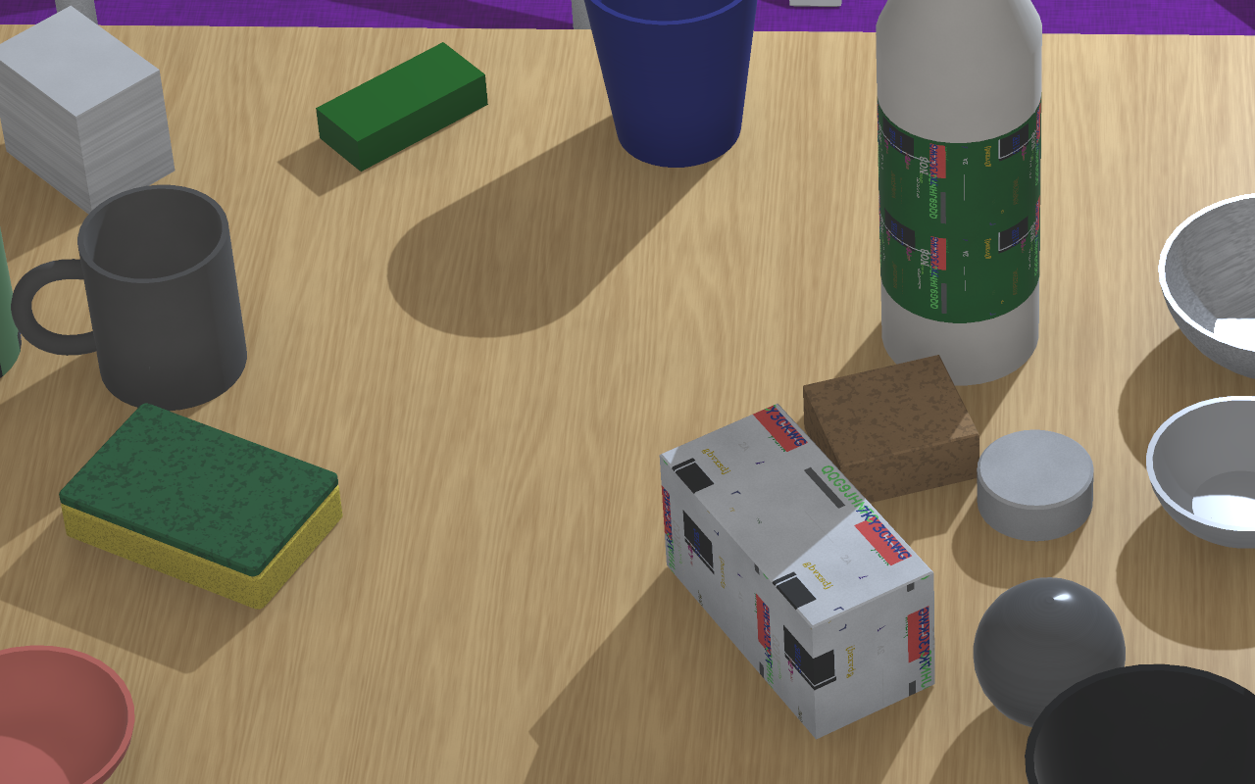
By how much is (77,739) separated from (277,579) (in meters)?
0.125

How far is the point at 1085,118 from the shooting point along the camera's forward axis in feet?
7.697

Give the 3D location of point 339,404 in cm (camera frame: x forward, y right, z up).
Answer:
(221.6, -13.8, -0.6)

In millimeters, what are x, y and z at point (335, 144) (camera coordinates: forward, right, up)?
(2354, -149, 126)

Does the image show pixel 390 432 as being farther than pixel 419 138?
No

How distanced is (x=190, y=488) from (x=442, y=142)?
301mm

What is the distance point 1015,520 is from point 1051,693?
0.141m

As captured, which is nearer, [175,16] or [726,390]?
[726,390]

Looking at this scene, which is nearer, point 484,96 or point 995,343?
point 995,343

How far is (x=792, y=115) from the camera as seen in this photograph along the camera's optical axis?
236.0 centimetres

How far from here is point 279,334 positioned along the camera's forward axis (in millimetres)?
2255

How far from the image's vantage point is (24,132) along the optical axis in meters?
2.343

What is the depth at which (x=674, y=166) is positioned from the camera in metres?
2.333

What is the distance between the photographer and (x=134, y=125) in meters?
2.316

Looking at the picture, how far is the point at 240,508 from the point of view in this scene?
6.972 feet

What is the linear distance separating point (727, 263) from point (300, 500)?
27.5cm

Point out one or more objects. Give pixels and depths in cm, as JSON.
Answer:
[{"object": "sponge", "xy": [201, 505], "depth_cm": 212.8}, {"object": "block", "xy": [82, 110], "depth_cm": 228.8}]

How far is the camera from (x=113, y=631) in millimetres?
2110
